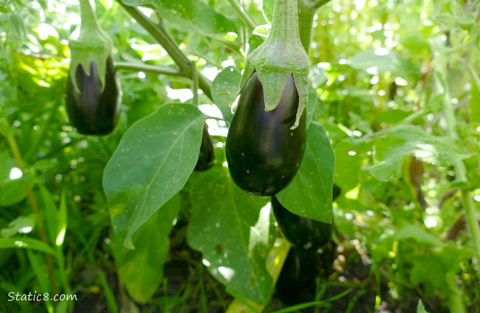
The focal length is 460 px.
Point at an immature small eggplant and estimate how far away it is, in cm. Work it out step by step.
Position in the image: (265, 140)
Opposite edges: (256, 73), (260, 195)
Apparent size = sqrt((260 - 256)^2 + (195 - 73)^2) = 122 px
True size: about 8.1 cm
Depth = focal length * true size / apparent size = 460 * 8.1 / 122 = 30.5 cm
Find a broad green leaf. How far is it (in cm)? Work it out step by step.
Position in the image: (152, 165)
Opposite edges: (114, 230), (188, 104)
Apparent size = sqrt((188 - 114)^2 + (230 - 104)^2) = 146 px
True size: about 11.3 cm
Depth = focal length * true size / apparent size = 460 * 11.3 / 146 = 35.6 cm
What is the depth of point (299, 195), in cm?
35.5
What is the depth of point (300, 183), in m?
0.358
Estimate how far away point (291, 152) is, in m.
0.306
